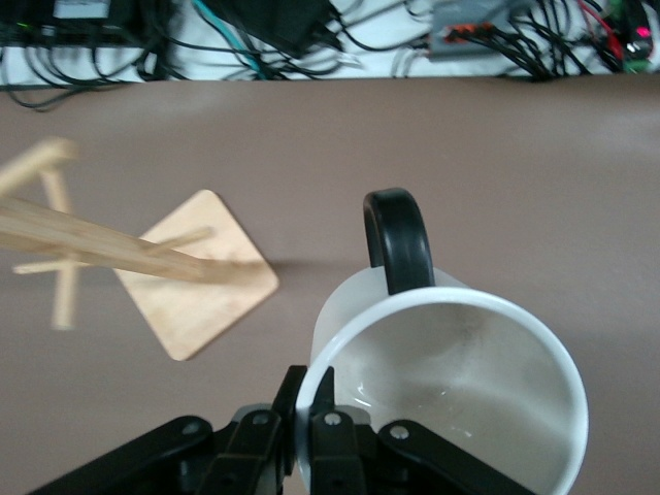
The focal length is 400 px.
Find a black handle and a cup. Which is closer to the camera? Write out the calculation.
Black handle: pixel (397, 241), depth: about 12.7 cm
Cup: pixel (427, 350), depth: about 19.6 cm
Compare the depths: 12.7 < 19.6
Answer: black handle
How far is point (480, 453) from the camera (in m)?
0.167
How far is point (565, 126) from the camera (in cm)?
49.4
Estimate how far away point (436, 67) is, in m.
0.528
